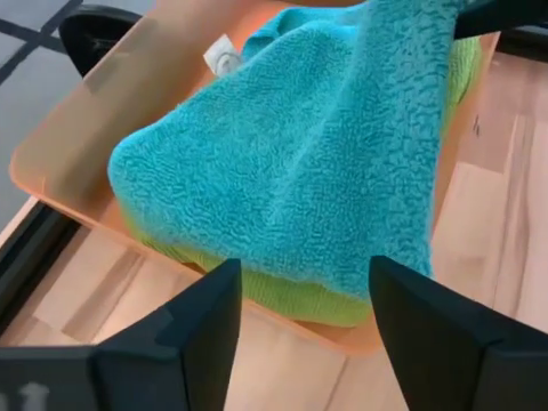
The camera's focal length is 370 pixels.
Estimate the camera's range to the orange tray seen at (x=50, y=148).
176 millimeters.
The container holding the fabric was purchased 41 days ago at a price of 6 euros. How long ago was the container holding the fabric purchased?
41 days ago
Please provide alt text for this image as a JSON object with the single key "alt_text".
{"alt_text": "A teal towel and a lime-green towel in an orange tray, seen beyond dark gripper fingers"}
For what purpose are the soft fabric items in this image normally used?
They are normally used for drying or wiping things.
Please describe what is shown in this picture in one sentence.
A teal towel lies partly lifted over a lime-green towel in an orange tray on a wood-patterned surface, with dark gripper fingers in the foreground.
